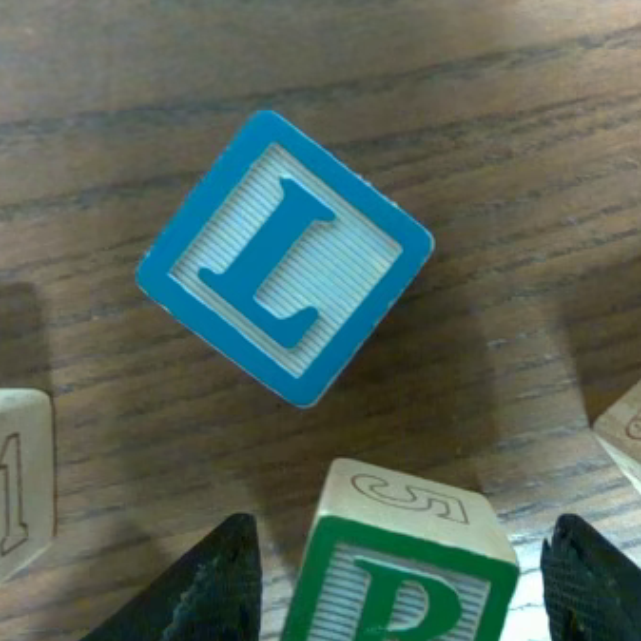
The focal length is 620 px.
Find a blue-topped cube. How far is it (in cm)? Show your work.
Position in the image: (286, 257)
Edge pixels: (195, 191), (372, 329)
Apparent span = √((372 − 195)² + (329 − 191)²) = 224 px
Real span ≈ 3.0 cm
Distance from the camera = focal length × real span / apparent span = 620 × 3.0 / 224 = 8.3 cm
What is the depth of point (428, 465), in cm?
11.6
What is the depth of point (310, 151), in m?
0.082
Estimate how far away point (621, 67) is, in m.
0.113
